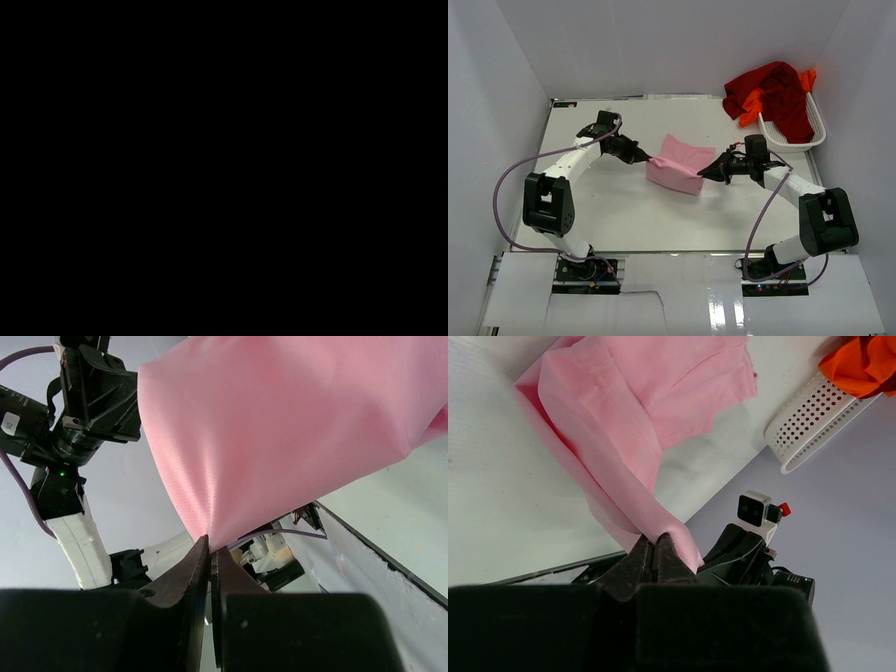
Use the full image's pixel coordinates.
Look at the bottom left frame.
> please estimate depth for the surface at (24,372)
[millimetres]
626
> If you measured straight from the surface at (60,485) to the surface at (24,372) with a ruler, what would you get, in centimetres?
45.7
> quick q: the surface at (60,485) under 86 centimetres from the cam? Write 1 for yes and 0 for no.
1
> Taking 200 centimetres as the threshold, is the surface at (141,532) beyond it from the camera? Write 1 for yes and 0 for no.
0
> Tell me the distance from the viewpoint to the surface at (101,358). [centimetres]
29.5
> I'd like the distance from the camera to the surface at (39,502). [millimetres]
362
